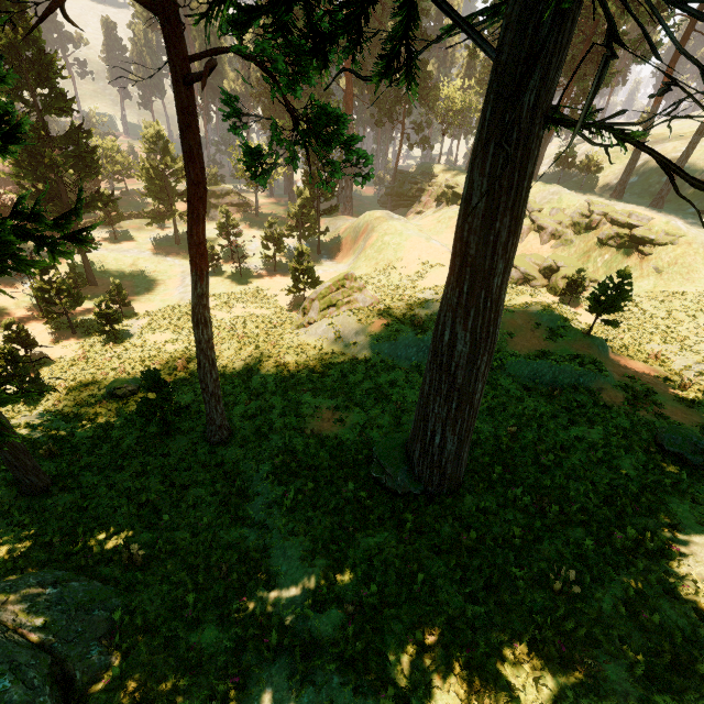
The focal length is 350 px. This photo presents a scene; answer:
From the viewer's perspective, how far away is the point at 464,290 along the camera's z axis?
825 cm

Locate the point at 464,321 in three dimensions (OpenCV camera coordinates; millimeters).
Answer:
(2740, -735, 8555)

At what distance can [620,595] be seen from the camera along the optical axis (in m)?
7.95

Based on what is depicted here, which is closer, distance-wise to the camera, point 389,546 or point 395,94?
point 389,546

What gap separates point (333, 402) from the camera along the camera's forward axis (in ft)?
55.0

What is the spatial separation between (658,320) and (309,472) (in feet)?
98.6

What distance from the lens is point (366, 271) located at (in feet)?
128

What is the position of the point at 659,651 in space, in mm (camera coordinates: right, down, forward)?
(5967, 5818, 6832)

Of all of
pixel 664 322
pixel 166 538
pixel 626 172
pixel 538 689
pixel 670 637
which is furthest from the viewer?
pixel 626 172

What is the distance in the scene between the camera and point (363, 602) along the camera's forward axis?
26.9ft

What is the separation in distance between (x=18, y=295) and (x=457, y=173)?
56.4m

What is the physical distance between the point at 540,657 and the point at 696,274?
36178 millimetres

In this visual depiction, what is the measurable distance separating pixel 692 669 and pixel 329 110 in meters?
15.1

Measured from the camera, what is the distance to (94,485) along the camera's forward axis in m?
12.8

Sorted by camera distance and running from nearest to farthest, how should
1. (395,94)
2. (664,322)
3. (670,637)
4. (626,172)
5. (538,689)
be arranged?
(538,689) < (670,637) < (664,322) < (626,172) < (395,94)

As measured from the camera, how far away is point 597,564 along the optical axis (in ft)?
28.9

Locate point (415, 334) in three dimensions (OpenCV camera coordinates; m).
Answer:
(3.63, -0.98, 20.22)

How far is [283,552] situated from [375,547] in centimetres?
263

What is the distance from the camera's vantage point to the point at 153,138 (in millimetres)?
39406

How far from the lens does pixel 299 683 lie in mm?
6895

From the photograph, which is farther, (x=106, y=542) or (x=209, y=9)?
(x=106, y=542)

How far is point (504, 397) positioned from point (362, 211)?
55445 mm

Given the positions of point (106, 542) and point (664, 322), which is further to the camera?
point (664, 322)
